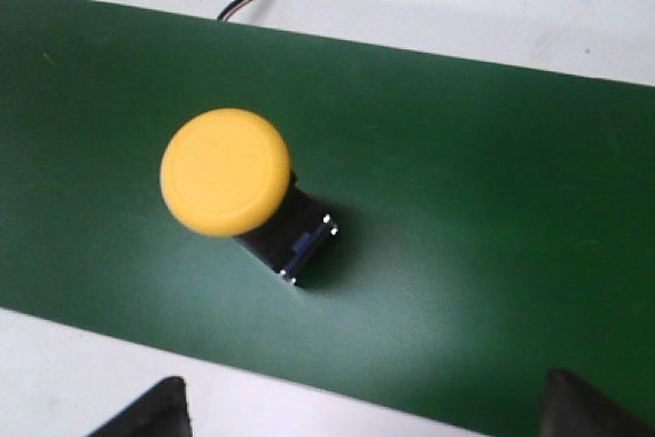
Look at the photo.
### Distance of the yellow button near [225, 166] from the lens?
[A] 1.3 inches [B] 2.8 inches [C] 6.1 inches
[C]

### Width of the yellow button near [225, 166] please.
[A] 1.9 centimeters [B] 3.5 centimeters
[B]

